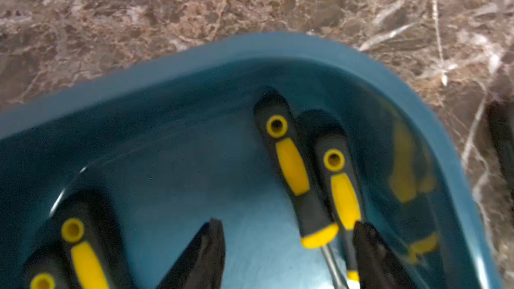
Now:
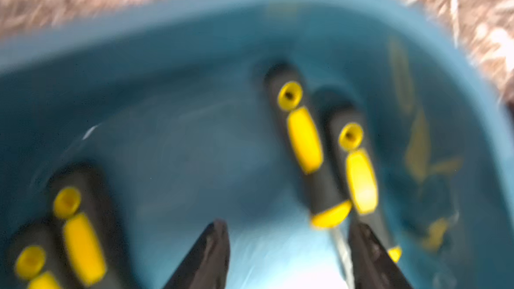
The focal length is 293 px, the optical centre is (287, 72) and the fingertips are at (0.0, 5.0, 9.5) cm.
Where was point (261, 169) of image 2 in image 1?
[253, 192]
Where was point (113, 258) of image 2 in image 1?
[117, 280]
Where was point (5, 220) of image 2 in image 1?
[18, 249]
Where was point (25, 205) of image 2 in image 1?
[35, 234]
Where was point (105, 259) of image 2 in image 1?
[109, 281]
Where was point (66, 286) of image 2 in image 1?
out of view
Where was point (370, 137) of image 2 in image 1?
[352, 160]
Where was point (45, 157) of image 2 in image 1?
[51, 188]
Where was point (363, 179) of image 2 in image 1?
[347, 200]
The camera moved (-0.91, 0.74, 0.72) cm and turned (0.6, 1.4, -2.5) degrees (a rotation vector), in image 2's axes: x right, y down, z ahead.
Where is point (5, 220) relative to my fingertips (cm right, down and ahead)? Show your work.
In image 1: (18, 249)
Lens distortion: small, but non-square pixels can throw off triangulation
Estimated depth ≈ 10.3 cm
Right of the camera ≈ -9.9 cm
Down from the camera ≈ 4.9 cm
Offset = (right, down, depth) − fingertips = (-9.9, 4.9, 10.3) − (0.0, 5.0, 9.5) = (-9.9, -0.1, 0.8) cm
Between the fingers? no
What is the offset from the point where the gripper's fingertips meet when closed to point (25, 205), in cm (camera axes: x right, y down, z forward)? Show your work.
In image 1: (35, 234)
Lens distortion: small, but non-square pixels can throw off triangulation
Estimated depth ≈ 10.7 cm
Right of the camera ≈ -9.6 cm
Down from the camera ≈ 4.5 cm
Offset = (right, down, depth) − fingertips = (-9.6, 4.5, 10.7) − (0.0, 5.0, 9.5) = (-9.6, -0.5, 1.2) cm
Between the fingers? no
